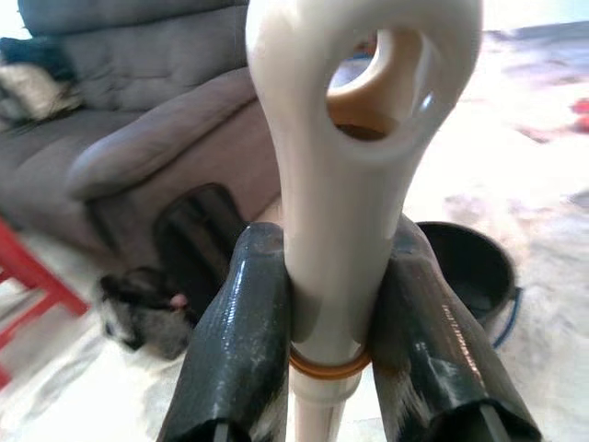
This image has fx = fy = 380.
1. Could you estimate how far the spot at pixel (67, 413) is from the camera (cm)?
94.6
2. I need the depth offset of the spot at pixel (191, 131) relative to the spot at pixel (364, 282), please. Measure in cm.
88.4
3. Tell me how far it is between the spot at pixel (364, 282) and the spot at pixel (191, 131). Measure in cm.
95.8
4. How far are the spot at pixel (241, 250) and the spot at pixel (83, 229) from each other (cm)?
108.6
